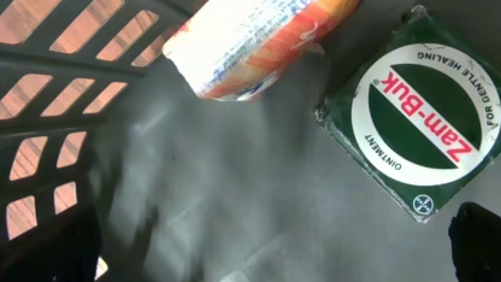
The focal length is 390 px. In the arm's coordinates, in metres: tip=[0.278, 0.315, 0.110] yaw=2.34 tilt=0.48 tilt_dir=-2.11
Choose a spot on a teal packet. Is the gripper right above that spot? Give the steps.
Teal packet: at (428, 112)
Going straight down, the gripper lands at: (294, 161)
Error right in the image ~ 0.053 m
Error up in the image ~ 0.025 m
Image right, in the arm's axes = (cos(yaw), sin(yaw)) = (cos(2.34), sin(2.34)) = (-0.696, 0.718)
Image up, in the arm's axes = (-sin(yaw), cos(yaw)) = (-0.718, -0.696)
Move = error right * image right + error up * image up = 0.053 * (-0.696, 0.718) + 0.025 * (-0.718, -0.696) = (-0.055, 0.021) m
Target = tip + move = (0.278, 0.315) + (-0.055, 0.021) = (0.223, 0.336) m
Length of the move = sqrt((-0.055)**2 + 0.021**2) = 0.059 m
Lined up (within 0.02 m)? 0.059 >= 0.02, so no
